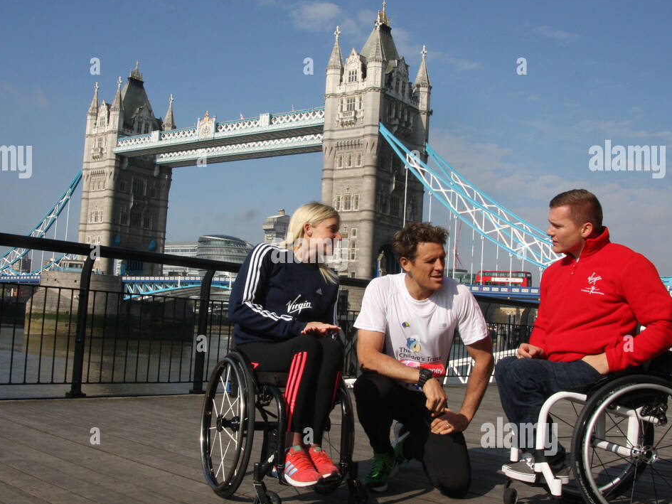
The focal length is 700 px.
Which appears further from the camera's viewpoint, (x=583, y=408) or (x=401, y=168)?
(x=401, y=168)

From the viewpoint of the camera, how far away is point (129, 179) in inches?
2497

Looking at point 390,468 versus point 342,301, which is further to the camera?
point 342,301

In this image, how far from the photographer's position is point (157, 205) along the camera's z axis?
64.9m

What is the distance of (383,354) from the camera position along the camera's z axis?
97.3 inches

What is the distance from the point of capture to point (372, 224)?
1797 inches

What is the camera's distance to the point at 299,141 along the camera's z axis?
4930 centimetres

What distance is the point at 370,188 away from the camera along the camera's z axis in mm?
45868

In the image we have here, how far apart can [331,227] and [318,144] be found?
4646cm

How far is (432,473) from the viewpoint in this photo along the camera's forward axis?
8.00 ft

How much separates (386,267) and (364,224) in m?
3.17

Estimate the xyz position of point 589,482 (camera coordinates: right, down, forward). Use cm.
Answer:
(72, 65, 198)

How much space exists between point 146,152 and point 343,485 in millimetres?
60001

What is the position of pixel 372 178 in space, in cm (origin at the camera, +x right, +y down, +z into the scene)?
(240, -481, 4591)

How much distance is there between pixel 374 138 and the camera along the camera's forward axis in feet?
150

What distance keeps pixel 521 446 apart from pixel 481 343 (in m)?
0.44

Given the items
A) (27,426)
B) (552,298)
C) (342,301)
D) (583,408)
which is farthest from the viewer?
(342,301)

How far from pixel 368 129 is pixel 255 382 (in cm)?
4472

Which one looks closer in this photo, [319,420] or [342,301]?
[319,420]

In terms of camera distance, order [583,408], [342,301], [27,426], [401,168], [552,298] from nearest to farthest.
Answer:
[583,408]
[552,298]
[27,426]
[342,301]
[401,168]

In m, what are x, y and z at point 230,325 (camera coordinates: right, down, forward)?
(-0.43, 0.30, 2.82)

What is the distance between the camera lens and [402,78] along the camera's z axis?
49278mm

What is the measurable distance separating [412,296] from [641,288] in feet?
2.50
